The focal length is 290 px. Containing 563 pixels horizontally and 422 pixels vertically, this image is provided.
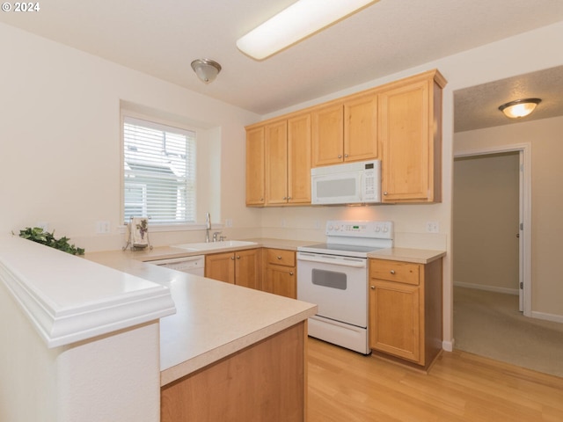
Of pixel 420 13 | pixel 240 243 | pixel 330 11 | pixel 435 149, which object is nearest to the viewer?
pixel 330 11

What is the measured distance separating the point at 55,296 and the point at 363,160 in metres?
2.57

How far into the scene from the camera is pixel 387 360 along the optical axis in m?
2.35

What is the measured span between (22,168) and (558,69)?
404cm

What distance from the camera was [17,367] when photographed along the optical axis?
2.64 feet

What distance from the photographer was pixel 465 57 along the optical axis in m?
2.45

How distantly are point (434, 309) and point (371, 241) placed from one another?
31.7 inches

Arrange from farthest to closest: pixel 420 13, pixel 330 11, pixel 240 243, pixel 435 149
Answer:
pixel 240 243 → pixel 435 149 → pixel 420 13 → pixel 330 11

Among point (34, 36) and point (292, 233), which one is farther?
point (292, 233)

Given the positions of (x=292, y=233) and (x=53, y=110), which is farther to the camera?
(x=292, y=233)

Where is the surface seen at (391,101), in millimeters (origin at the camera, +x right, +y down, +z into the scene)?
(966, -958, 2527)

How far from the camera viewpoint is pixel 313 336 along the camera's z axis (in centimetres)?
271

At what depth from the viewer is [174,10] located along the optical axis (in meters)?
1.90

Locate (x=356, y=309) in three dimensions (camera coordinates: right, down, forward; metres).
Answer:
(0.63, 0.82, 2.42)

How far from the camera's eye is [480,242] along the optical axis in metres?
4.62

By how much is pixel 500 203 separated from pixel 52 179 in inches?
220

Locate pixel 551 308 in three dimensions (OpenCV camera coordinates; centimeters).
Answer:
(305, 110, 327)

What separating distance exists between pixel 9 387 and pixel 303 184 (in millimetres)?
2641

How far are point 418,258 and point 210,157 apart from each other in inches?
102

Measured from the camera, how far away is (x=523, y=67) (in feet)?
7.27

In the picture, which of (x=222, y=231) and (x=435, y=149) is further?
(x=222, y=231)

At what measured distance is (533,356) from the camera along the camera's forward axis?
240cm

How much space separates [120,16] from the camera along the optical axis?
6.43ft
